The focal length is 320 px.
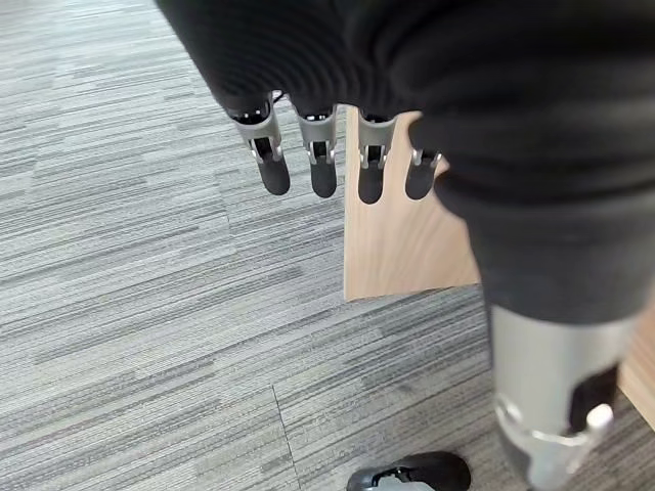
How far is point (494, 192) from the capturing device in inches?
2.46

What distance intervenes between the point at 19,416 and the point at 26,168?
59.8cm

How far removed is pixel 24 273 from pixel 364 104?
0.775 m

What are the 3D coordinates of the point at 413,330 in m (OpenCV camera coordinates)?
(0.144, 0.118, 0.573)

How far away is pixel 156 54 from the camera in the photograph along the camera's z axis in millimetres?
1019

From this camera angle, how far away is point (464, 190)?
6.7 cm

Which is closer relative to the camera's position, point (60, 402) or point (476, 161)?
point (476, 161)

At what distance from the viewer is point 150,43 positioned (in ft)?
3.471

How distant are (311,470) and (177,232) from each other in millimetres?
493

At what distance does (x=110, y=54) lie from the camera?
3.390 feet

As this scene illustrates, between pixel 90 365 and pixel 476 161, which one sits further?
pixel 90 365

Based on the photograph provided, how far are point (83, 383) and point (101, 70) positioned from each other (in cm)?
98.0

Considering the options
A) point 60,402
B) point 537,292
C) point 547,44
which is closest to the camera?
point 547,44

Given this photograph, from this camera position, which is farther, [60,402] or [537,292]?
[60,402]

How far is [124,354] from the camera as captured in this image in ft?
1.728

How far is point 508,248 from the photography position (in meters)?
0.067

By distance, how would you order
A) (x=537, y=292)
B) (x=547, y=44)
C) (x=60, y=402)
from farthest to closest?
(x=60, y=402) > (x=537, y=292) > (x=547, y=44)

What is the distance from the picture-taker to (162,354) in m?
0.531

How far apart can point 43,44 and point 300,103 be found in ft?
5.203

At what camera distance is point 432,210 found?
399mm

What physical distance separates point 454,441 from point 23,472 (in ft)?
2.117

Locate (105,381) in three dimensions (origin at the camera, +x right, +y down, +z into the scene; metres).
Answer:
(-0.362, 0.184, 0.509)

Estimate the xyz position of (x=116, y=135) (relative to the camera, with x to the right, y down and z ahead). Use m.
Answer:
(-0.549, -0.328, 0.807)
